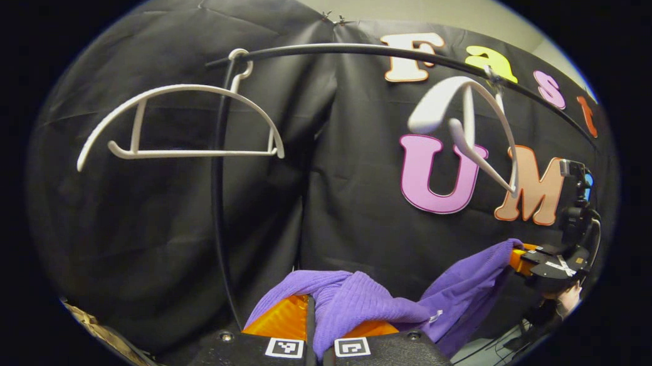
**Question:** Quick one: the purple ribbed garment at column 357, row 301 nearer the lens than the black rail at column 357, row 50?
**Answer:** yes

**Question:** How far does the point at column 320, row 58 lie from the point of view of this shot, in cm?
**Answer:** Somewhere near 68.6 centimeters.

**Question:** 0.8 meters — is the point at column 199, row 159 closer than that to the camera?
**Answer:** yes

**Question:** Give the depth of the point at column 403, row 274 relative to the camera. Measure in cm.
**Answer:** It's about 61.8 centimeters away.

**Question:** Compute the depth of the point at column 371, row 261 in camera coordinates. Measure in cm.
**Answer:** Approximately 67.2 centimeters.

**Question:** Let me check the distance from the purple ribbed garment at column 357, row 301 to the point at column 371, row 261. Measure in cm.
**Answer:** Roughly 64.9 centimeters in a straight line.

